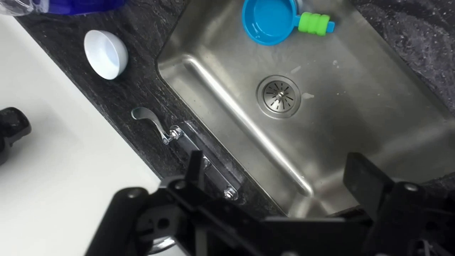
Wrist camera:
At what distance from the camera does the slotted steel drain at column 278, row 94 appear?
around 65.6 centimetres
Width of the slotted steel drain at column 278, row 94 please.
around 11.1 centimetres
